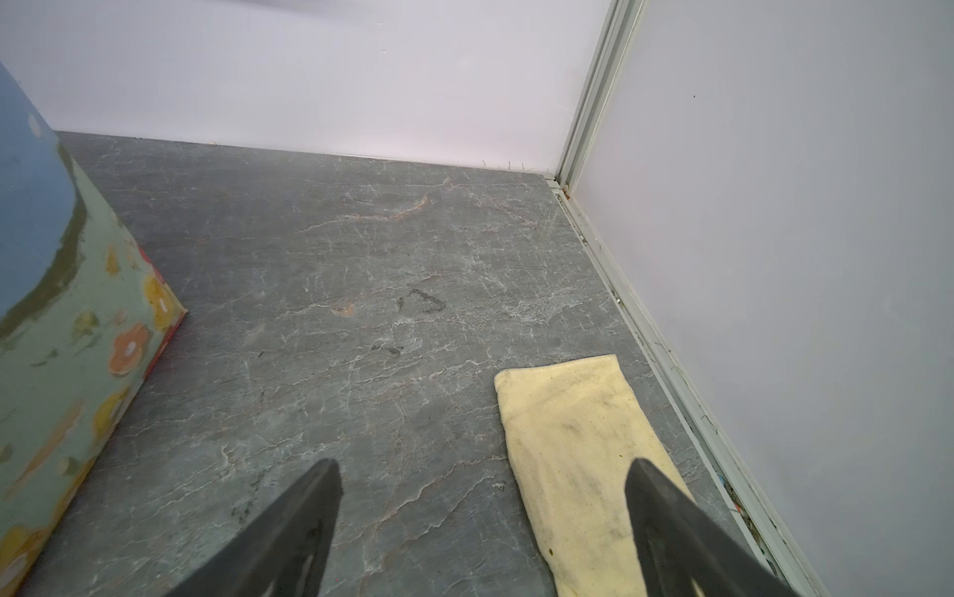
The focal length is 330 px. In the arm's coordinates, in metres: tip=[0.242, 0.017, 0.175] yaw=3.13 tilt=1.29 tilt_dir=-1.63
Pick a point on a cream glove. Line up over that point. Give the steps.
Cream glove: at (568, 439)
Where the gripper would land: (438, 582)
Offset right in the image ≈ 0.099 m
Offset up in the image ≈ 0.086 m
Image right, in the arm's axes = (cos(yaw), sin(yaw)) = (cos(3.13), sin(3.13)) = (-1.000, 0.012)
Image up, in the arm's axes = (-sin(yaw), cos(yaw)) = (-0.012, -1.000)
Move = offset right · image right + offset up · image up = 0.099 · (-1.000, 0.012) + 0.086 · (-0.012, -1.000) = (-0.100, -0.085) m
New position = tip + move = (0.242, 0.017) + (-0.100, -0.085) = (0.142, -0.068) m
Distance to move = √((-0.100)² + (-0.085)²) = 0.131 m
Lined up before the move (within 0.02 m)? 0.131 ≥ 0.02, so no
